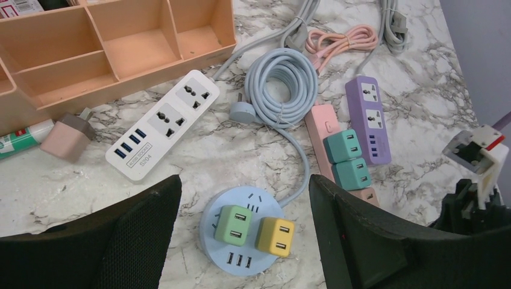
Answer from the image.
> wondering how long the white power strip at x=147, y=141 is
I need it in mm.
157 millimeters
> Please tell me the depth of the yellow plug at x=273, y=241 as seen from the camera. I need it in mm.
285 millimeters
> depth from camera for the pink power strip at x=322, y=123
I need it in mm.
404 millimeters
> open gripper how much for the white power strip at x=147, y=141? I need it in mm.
48 millimeters
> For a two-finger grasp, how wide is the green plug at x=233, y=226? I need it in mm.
35 millimeters
